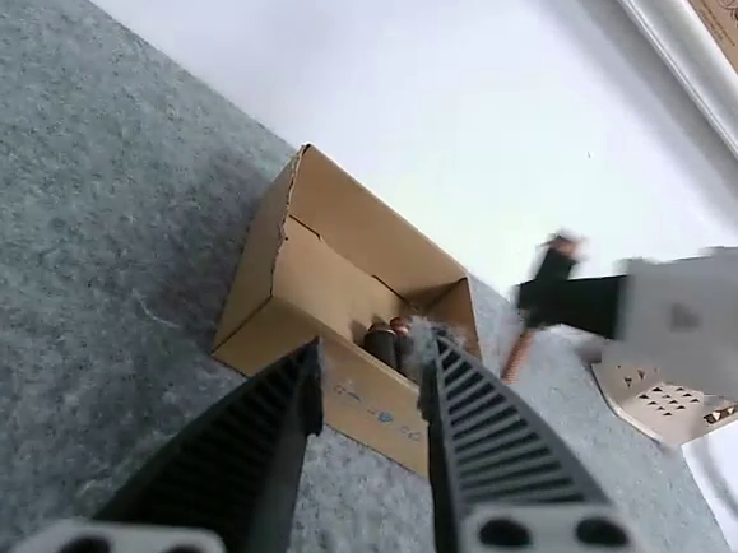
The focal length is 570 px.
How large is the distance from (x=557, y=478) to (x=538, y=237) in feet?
1.633

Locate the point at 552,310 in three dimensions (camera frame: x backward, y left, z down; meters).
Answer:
(-0.236, -0.075, 0.014)

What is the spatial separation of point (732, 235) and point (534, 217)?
0.702 feet

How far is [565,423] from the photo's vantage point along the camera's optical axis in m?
0.530

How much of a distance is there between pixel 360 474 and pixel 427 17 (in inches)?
12.54

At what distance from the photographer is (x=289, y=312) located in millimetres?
250

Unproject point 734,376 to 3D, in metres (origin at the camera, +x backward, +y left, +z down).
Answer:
(-0.187, -0.117, 0.032)

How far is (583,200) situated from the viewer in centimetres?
54.3

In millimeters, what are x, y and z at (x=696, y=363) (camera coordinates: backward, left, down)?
(-195, -109, 29)

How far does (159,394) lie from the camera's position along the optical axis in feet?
0.771

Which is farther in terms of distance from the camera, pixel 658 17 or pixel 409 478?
pixel 658 17

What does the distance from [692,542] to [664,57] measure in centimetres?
46.0

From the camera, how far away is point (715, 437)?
30.15 inches

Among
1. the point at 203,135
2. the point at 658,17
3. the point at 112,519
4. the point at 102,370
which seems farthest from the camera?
the point at 658,17

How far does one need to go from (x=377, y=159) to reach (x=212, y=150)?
0.517 ft

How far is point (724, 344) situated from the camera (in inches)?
7.43

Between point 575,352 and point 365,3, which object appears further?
point 575,352

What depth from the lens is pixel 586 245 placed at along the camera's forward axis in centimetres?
57.7

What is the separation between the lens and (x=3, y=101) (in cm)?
27.0

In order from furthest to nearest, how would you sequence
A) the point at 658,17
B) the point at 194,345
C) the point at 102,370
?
the point at 658,17, the point at 194,345, the point at 102,370

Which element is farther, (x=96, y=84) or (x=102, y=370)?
(x=96, y=84)

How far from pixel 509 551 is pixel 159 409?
0.186 meters

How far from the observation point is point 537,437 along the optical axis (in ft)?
0.323
